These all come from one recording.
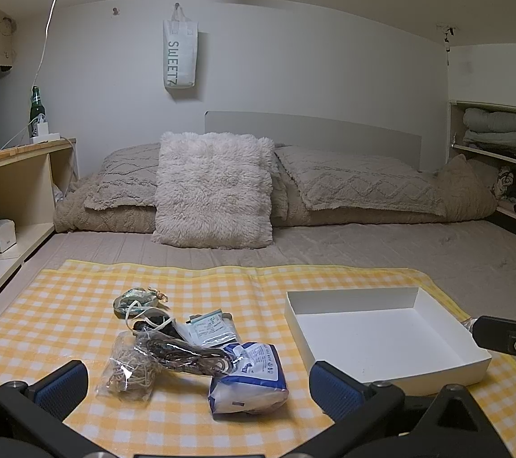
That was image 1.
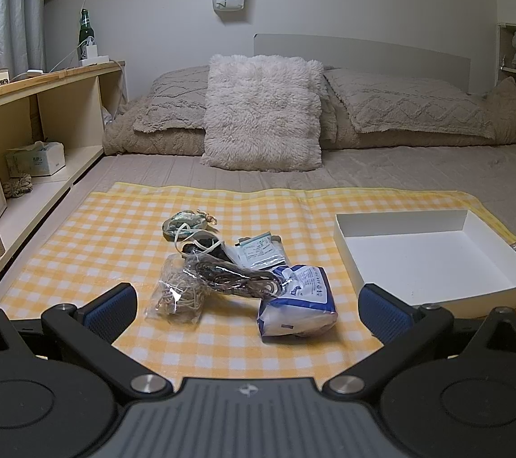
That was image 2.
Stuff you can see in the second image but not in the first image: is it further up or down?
down

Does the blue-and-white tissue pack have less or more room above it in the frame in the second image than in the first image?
less

